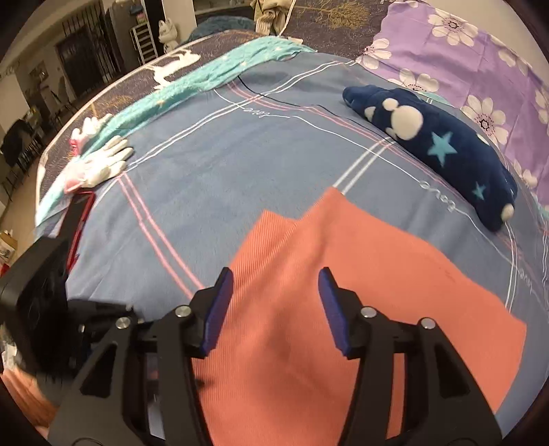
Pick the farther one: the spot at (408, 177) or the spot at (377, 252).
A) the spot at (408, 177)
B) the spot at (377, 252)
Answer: A) the spot at (408, 177)
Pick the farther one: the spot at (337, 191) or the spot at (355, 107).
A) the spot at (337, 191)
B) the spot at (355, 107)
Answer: B) the spot at (355, 107)
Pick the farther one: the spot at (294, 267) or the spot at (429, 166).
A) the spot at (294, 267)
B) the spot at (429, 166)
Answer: B) the spot at (429, 166)
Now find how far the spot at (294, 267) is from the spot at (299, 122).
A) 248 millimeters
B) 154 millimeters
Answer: A) 248 millimeters
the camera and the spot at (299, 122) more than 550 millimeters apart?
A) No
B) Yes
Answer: A) No
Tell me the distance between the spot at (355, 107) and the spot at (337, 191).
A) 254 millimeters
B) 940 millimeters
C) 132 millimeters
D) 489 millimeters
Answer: A) 254 millimeters
